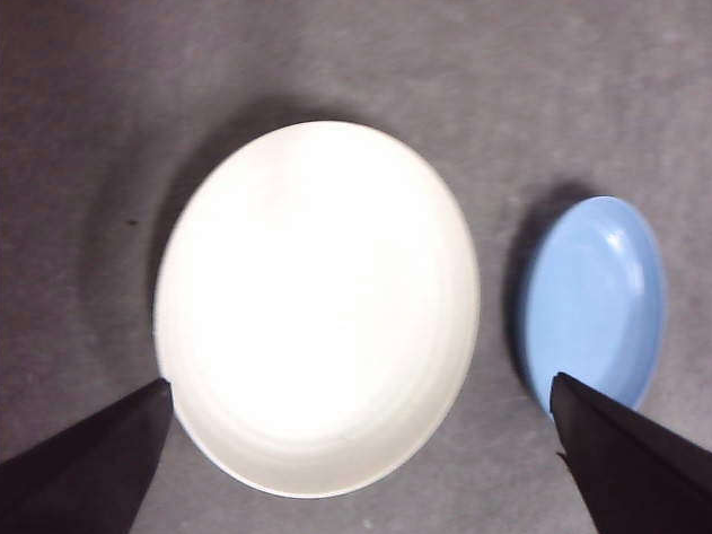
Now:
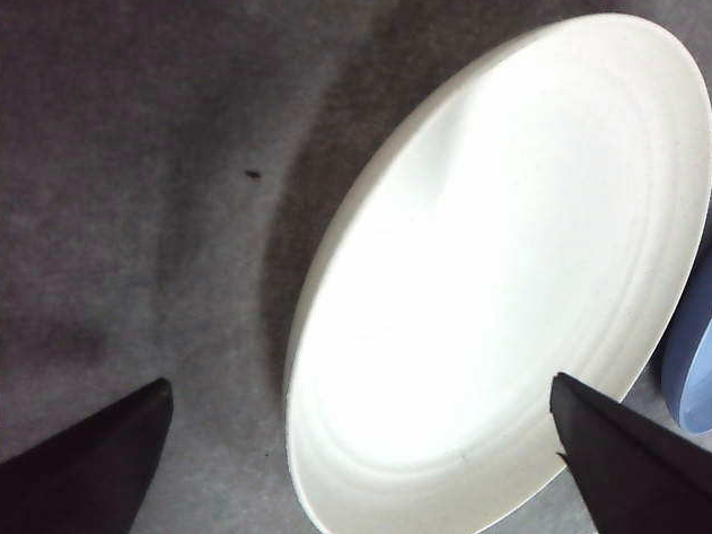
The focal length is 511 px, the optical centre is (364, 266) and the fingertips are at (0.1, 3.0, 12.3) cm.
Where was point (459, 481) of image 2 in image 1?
[342, 455]
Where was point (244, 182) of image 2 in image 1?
[127, 227]
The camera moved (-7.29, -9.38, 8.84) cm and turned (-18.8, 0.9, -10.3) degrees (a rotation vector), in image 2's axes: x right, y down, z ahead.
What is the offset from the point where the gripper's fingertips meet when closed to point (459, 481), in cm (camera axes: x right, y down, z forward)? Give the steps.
Match in image 1: (342, 455)
Lens distortion: small
Without the rotation = (342, 455) rotated by (18.8, -0.9, 10.3) degrees = (319, 273)
Parallax in y = 273 - 481 = -208 px
Pixels from centre = 273 - 266 = 7 px
Depth = (focal length * move down - pixels from centre * move ahead) / parallax = (511 * (-9.38) - 7 * 8.84) / (-208) = (-4793.18 - 61.88) / (-208) = -4855.06 / (-208) = 23.3 cm
Right of the camera = (x - centre x) * depth / focal length = (459 - 364) * 23.3 / 511 = 4.3 cm
Down from the camera = (y - centre y) * depth / focal length = (481 - 266) * 23.3 / 511 = 9.8 cm
From the fingertips = (right, down, depth) - fingertips = (4.3, 9.8, 23.3) - (0.1, 3.0, 12.3) = (4.2, 6.8, 11.0) cm
Is that point where the fingertips would close? no
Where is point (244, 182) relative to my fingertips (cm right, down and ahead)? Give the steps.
Match in image 1: (127, 227)
Lens distortion: small
Without the rotation = (127, 227) rotated by (18.8, -0.9, 10.3) degrees = (121, -2)
Parallax in y = -2 - 182 = -184 px
Pixels from centre = -2 - 266 = -268 px
Depth = (focal length * move down - pixels from centre * move ahead) / parallax = (511 * (-9.38) - (-268) * 8.84) / (-184) = (-4793.18 - (-2369.12)) / (-184) = -2424.06 / (-184) = 13.2 cm
Right of the camera = (x - centre x) * depth / focal length = (244 - 364) * 13.2 / 511 = -3.1 cm
Down from the camera = (y - centre y) * depth / focal length = (182 - 266) * 13.2 / 511 = -2.2 cm
From the fingertips = (right, down, depth) - fingertips = (-3.1, -2.2, 13.2) - (0.1, 3.0, 12.3) = (-3.2, -5.2, 0.9) cm
Is that point where the fingertips would close? no
